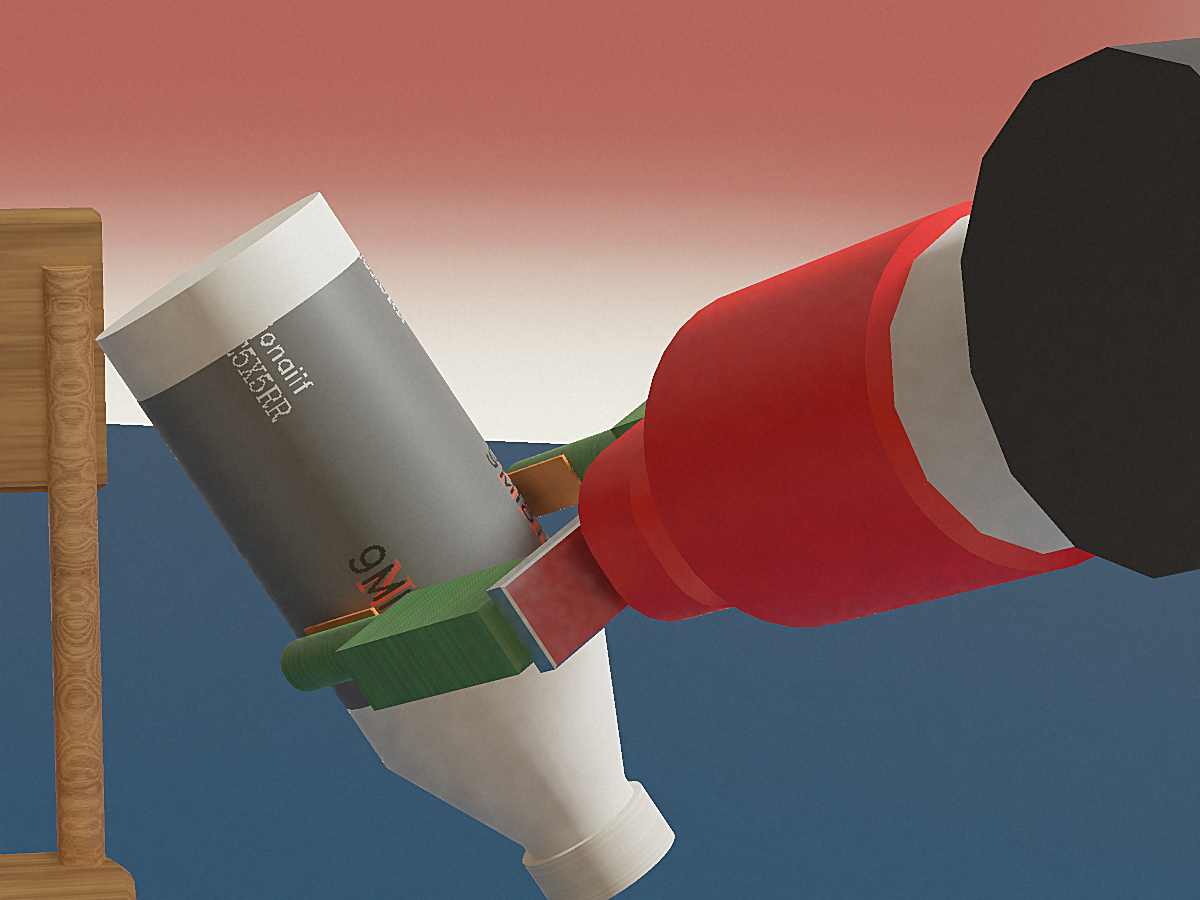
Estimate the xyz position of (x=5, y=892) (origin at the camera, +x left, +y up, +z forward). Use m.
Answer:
(0.344, -0.256, 2.023)

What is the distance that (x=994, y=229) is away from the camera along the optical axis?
0.499 meters

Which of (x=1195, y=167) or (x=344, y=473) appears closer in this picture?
(x=1195, y=167)

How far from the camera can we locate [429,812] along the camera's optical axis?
3396 millimetres

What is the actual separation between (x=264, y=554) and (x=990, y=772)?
2871 mm

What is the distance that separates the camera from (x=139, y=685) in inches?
146.97

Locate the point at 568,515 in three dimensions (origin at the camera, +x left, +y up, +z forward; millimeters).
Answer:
(39, -82, 4366)

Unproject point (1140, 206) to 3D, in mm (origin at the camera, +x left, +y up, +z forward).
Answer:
(-73, 33, 473)

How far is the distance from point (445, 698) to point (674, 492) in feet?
0.427

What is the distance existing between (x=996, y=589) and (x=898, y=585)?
3.563 m

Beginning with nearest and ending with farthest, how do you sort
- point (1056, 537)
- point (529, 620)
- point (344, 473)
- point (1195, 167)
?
point (1195, 167), point (1056, 537), point (529, 620), point (344, 473)

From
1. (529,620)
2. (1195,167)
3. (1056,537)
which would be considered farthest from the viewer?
(529,620)

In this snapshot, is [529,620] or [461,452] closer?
[529,620]

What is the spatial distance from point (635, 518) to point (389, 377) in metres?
0.114

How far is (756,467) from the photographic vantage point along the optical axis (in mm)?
571

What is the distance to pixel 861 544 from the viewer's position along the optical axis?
56.2 cm

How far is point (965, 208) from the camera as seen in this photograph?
55.9 centimetres

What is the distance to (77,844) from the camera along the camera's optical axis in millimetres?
2055

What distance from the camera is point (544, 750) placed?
28.12 inches

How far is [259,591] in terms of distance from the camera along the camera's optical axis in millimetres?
4051

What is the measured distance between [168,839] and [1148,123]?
291.8 centimetres

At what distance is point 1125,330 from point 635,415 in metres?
0.231
